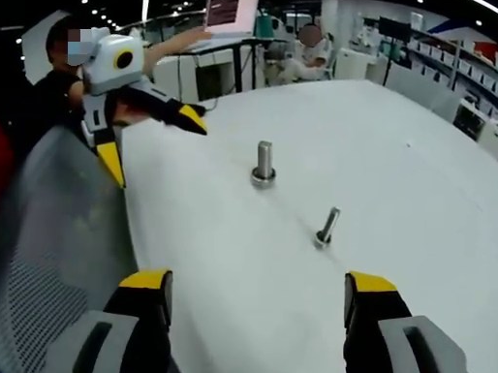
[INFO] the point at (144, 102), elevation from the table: 13.5 centimeters
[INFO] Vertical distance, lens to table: 20.6 centimeters
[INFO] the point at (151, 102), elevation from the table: 13.4 centimeters
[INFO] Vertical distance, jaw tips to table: 7.5 centimeters
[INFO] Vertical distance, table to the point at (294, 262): 0.0 centimeters
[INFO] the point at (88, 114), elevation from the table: 15.4 centimeters
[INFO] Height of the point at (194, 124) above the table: 10.0 centimeters
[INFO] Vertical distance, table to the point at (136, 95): 14.7 centimeters
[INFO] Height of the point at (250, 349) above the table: 0.0 centimeters
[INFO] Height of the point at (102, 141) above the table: 12.6 centimeters
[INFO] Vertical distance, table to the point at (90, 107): 16.0 centimeters
